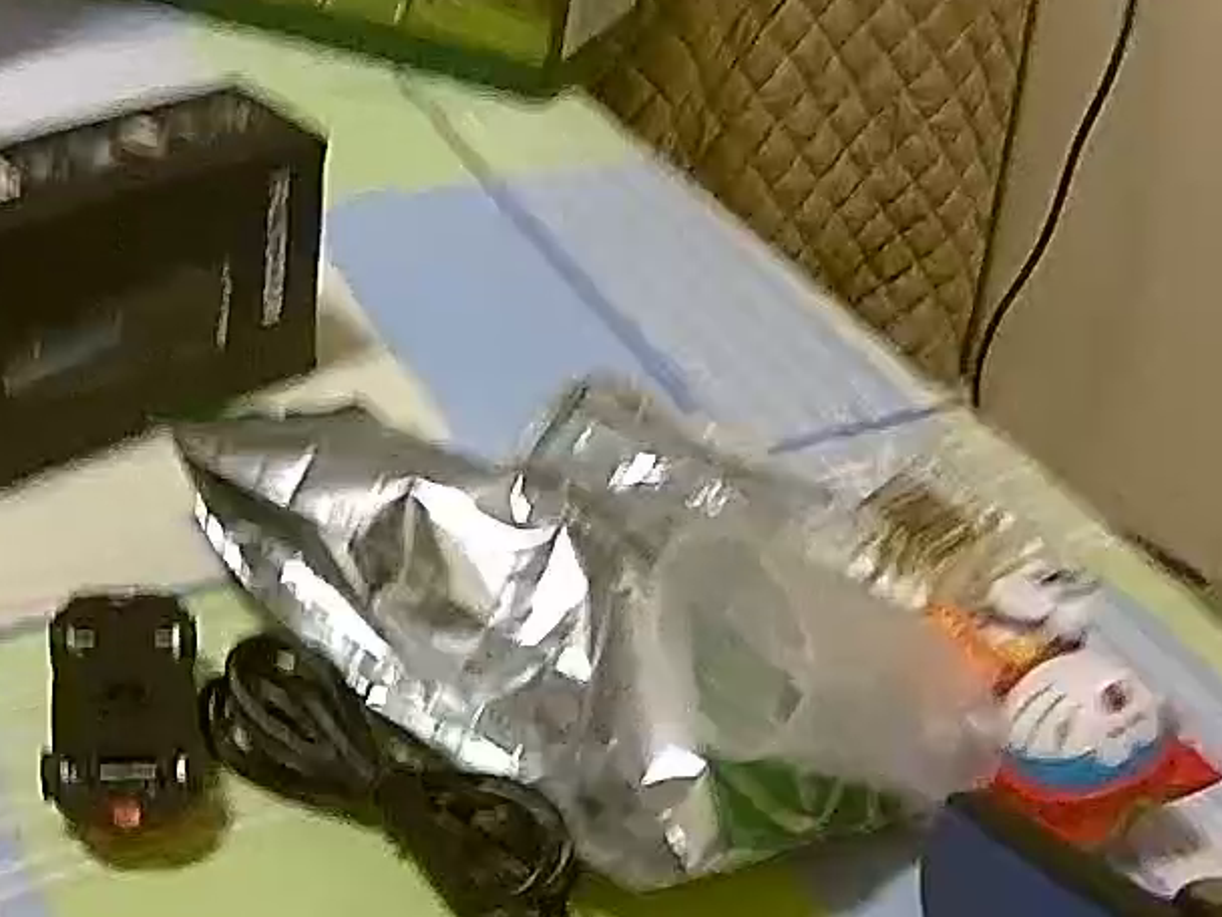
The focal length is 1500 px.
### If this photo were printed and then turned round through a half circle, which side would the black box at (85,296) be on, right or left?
right

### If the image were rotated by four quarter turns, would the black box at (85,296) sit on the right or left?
left

